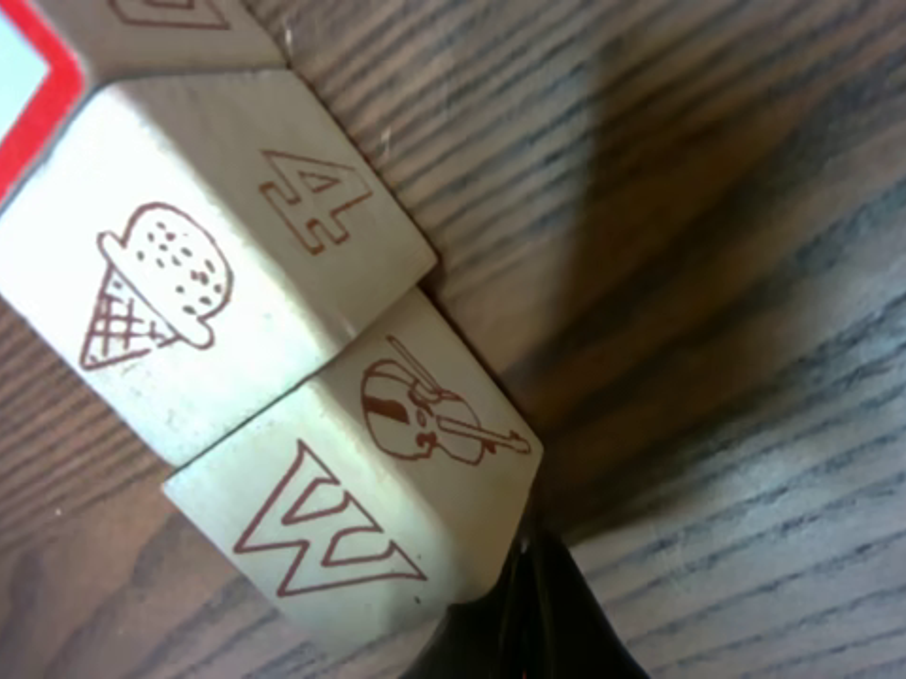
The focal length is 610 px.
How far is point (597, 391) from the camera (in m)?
0.088
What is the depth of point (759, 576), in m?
0.095
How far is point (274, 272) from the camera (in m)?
0.059
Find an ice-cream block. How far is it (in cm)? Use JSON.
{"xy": [206, 246], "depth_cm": 5.8}
